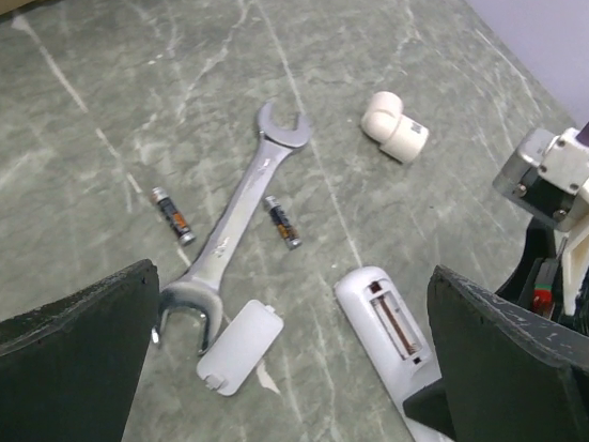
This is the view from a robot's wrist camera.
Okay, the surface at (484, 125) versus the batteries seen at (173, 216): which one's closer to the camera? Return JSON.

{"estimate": "batteries seen at (173, 216)"}

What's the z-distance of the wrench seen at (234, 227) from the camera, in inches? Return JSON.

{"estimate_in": 12.5}

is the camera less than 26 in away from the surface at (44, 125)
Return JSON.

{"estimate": true}

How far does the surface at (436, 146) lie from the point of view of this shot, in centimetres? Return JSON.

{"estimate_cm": 46.9}

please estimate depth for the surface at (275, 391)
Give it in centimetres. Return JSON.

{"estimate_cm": 28.1}

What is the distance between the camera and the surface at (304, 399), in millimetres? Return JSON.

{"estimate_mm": 285}

